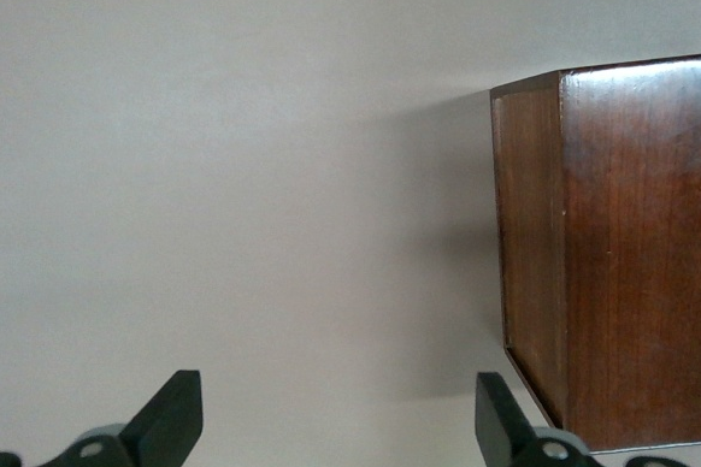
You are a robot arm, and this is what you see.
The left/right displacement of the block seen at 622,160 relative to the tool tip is 21.4 centimetres to the right.
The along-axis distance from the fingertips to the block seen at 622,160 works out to 21.8 centimetres.
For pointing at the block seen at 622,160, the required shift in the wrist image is up.
